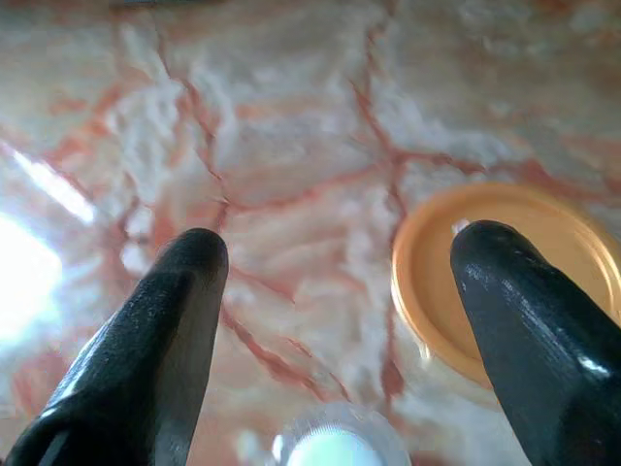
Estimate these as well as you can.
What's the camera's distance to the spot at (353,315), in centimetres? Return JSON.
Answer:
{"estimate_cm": 26.6}
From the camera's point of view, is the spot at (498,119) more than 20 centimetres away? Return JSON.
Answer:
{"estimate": true}
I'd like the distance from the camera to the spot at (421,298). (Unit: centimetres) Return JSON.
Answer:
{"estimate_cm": 20.8}
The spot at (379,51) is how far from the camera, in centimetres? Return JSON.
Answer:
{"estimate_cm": 41.2}
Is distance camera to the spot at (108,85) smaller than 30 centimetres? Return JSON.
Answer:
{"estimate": false}
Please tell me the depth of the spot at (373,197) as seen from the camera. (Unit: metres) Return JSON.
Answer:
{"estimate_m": 0.314}
